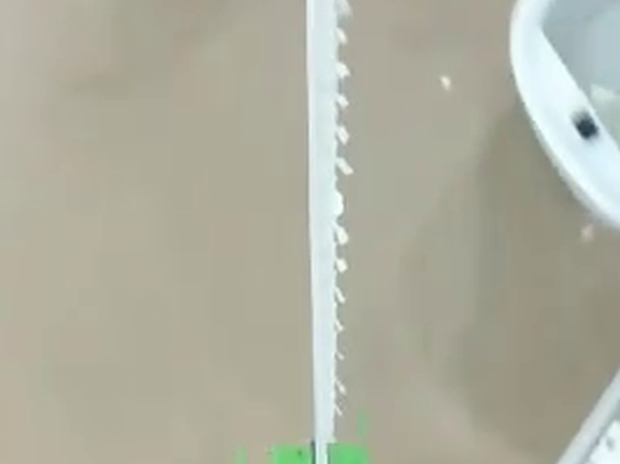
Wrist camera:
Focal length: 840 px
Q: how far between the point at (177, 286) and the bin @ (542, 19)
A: 28.2 cm
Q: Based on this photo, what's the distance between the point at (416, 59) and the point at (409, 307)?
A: 13.9 cm
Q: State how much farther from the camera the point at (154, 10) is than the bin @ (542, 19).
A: 20.0 cm
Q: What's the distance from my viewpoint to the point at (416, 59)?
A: 46.2 cm
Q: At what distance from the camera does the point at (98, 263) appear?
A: 52.5 cm
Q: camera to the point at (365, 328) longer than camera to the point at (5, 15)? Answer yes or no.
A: no
